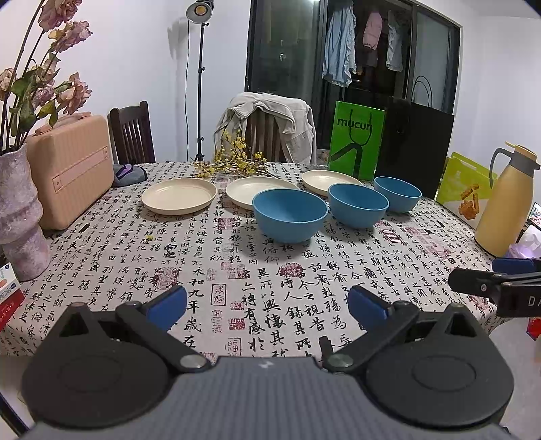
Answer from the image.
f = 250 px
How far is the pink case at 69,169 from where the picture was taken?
45.6 cm
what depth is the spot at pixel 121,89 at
93.4 cm
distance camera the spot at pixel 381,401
4.1 cm
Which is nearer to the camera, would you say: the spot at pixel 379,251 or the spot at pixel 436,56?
the spot at pixel 379,251
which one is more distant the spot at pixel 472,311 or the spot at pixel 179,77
the spot at pixel 179,77
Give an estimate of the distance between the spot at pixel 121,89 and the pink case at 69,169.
74.1 cm
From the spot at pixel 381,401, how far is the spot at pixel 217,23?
227.3 cm
